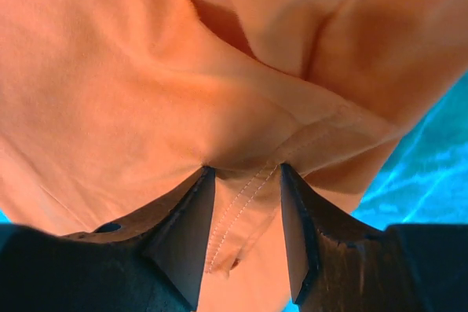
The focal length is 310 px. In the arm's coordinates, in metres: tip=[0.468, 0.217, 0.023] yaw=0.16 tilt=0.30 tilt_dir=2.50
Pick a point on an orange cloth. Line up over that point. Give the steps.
Orange cloth: at (155, 63)
Spot straight below the gripper: (246, 171)
Gap right in the picture ≈ -0.034 m
Gap up in the picture ≈ 0.055 m
Picture right, in the arm's axes = (cos(yaw), sin(yaw)) = (cos(0.16), sin(0.16)) = (0.987, 0.159)
Picture up, in the arm's axes = (-sin(yaw), cos(yaw)) = (-0.159, 0.987)
Move = gap right × picture right + gap up × picture up = -0.034 × (0.987, 0.159) + 0.055 × (-0.159, 0.987) = (-0.042, 0.049) m
Goal = tip + move = (0.468, 0.217) + (-0.042, 0.049) = (0.426, 0.266) m
Distance to move = √((-0.042)² + 0.049²) = 0.065 m
Lined up to begin with (within 0.02 m)? 0.065 ≥ 0.02, so no
